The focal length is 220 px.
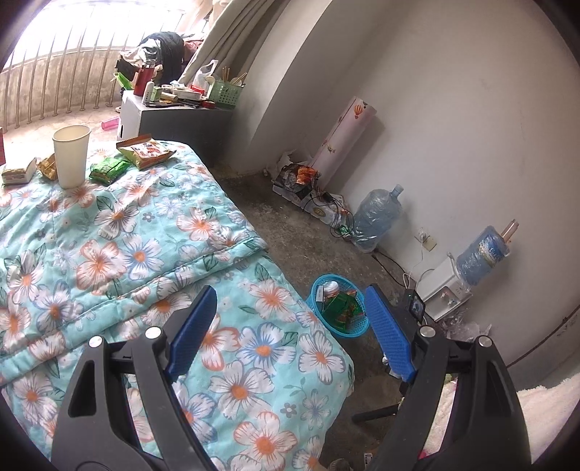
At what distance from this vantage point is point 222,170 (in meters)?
1.369

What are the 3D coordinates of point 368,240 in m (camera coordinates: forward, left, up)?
(1.448, -0.518, -0.066)

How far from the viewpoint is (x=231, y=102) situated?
1103 millimetres

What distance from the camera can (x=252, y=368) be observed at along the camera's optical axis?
208 mm

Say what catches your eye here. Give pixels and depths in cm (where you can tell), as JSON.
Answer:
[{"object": "dispenser", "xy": [446, 286], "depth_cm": 118.9}, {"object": "paper cup", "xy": [71, 156]}, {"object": "small box", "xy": [18, 175]}, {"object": "green packet", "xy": [109, 170], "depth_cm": 26.3}, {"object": "floral quilt", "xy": [127, 246], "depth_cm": 22.3}, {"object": "gold wrapper", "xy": [47, 167]}]

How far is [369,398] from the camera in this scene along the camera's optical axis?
701mm

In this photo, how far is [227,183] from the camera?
1300 millimetres

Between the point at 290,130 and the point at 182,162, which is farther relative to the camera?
the point at 290,130

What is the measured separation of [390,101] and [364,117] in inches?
11.65

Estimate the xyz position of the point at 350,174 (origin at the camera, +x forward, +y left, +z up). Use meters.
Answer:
(1.603, -0.443, 0.428)

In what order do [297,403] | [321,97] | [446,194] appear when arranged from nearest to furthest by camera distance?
[297,403], [446,194], [321,97]

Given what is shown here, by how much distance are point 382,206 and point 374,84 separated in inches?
35.51

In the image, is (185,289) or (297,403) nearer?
(297,403)

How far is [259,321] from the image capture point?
0.840ft

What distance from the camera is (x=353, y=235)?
1473 mm

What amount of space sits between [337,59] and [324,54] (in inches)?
6.50

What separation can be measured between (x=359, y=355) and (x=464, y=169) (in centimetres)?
134.2

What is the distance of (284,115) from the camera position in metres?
1.292
